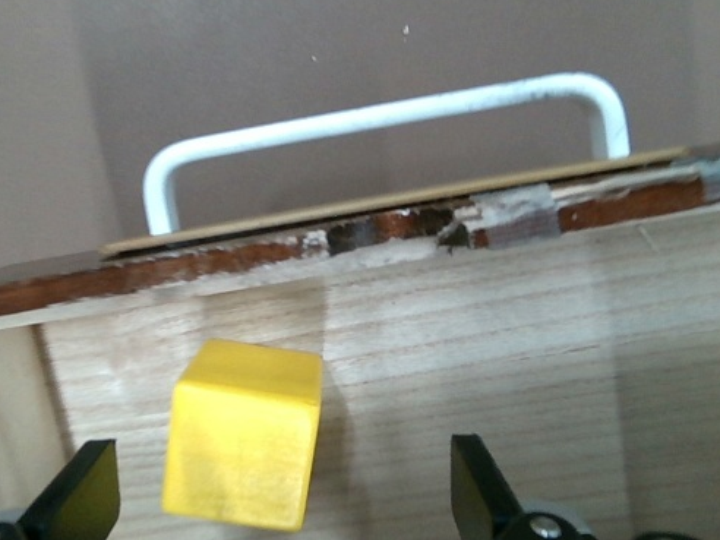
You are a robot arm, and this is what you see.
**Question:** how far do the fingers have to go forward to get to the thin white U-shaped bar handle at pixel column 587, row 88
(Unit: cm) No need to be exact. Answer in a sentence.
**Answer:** Along the tool axis, the thin white U-shaped bar handle at pixel column 587, row 88 sits beyond the tool tip by 3 centimeters.

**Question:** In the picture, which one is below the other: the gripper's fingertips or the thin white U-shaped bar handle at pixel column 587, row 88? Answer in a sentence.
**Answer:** The gripper's fingertips appear below the thin white U-shaped bar handle at pixel column 587, row 88 in the picture.

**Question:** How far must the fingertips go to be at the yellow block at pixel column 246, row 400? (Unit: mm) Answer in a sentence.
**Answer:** The separation between the fingertips and the yellow block at pixel column 246, row 400 measures 26 millimeters.

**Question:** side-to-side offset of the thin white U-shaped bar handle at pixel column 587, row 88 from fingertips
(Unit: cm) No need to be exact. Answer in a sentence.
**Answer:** The side-to-side move that centers the gripper on the thin white U-shaped bar handle at pixel column 587, row 88 is 10 centimeters right.

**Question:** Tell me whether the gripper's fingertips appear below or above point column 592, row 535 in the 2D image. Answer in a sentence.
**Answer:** The gripper's fingertips appear above point column 592, row 535 in the 2D image.

